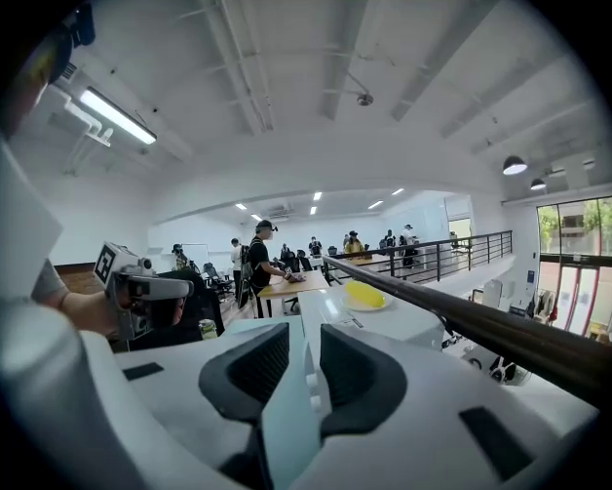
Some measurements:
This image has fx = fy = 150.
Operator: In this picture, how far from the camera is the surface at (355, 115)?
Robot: About 2.13 meters.
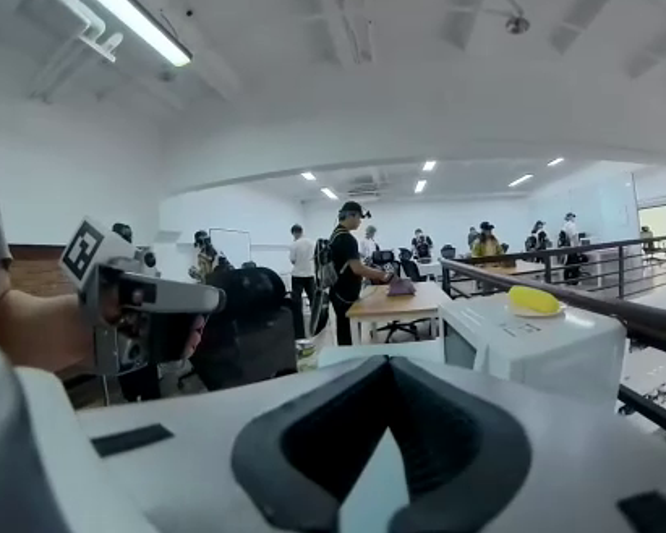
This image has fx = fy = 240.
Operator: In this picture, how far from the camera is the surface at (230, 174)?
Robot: About 2.70 meters.
